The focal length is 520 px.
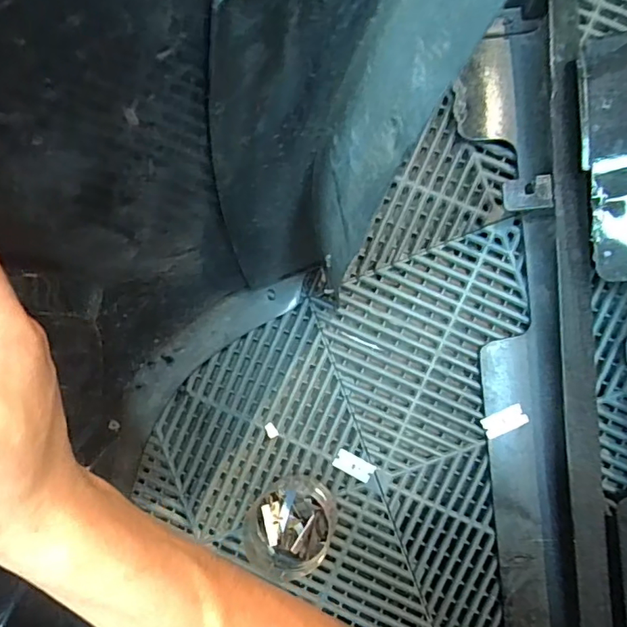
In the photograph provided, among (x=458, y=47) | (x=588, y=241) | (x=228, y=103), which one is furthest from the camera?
(x=588, y=241)

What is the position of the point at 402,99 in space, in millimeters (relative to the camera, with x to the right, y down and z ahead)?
(36, -84, 228)

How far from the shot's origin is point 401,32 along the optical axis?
0.721ft

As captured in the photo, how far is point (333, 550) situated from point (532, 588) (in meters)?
0.197

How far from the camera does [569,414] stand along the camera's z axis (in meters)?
0.456

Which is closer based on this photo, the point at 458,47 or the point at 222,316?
the point at 458,47

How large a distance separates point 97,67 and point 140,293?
0.258 metres

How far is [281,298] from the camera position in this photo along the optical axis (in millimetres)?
532

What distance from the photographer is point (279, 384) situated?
1.726ft

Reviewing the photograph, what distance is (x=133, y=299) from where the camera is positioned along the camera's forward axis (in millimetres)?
436

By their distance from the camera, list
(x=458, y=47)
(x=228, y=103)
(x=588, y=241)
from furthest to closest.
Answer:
(x=588, y=241) > (x=228, y=103) > (x=458, y=47)

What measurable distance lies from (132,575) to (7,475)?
65 mm

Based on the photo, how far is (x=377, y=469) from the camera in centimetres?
49.7

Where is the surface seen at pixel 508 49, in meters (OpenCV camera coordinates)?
(0.182, -0.240, 0.536)

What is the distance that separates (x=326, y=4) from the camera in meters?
0.213

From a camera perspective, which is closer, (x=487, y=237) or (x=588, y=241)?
(x=588, y=241)

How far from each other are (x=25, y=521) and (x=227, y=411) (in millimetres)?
350

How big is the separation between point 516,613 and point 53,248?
1.665 ft

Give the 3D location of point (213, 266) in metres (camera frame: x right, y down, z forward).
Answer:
(-0.085, -0.035, 0.447)

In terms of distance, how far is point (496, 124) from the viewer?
52.7cm

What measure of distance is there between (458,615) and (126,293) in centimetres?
44.0

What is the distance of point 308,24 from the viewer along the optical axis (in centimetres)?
21.9

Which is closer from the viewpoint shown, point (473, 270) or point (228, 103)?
point (228, 103)
